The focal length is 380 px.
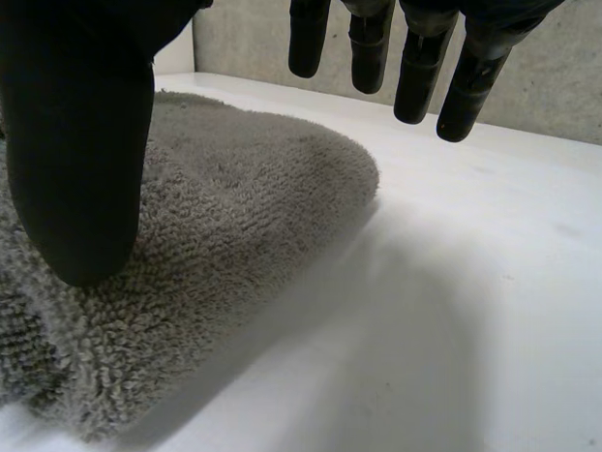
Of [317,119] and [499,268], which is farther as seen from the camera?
[317,119]

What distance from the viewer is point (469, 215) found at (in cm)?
30.1

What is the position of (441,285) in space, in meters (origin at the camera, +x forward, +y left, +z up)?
(0.220, -0.081, -0.034)

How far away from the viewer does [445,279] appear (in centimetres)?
22.5

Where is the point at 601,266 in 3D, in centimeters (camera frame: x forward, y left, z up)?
(24.7, -19.4, -2.6)

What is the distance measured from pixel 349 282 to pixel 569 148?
1.440 ft

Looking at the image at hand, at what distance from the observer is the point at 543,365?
17.3 centimetres

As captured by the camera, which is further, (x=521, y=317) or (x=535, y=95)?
(x=535, y=95)

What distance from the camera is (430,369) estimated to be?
0.551 feet

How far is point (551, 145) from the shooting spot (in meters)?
0.499

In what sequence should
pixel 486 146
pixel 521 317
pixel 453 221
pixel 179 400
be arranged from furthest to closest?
1. pixel 486 146
2. pixel 453 221
3. pixel 521 317
4. pixel 179 400

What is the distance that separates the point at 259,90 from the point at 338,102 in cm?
15.3

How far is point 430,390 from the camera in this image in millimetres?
158

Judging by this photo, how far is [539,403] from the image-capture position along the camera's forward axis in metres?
0.156

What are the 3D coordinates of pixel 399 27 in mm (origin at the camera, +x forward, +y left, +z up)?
(604, -156, 316)

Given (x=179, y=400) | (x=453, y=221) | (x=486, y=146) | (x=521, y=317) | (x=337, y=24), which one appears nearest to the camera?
(x=179, y=400)

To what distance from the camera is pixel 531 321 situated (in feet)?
0.648

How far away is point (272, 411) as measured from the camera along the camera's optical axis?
14.6 cm

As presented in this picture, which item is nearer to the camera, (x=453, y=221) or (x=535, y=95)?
(x=453, y=221)

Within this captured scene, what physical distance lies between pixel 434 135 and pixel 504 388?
15.76 inches

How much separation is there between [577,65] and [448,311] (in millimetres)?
481

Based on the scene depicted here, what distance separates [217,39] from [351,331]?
2.666 feet

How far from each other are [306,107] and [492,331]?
0.490 metres
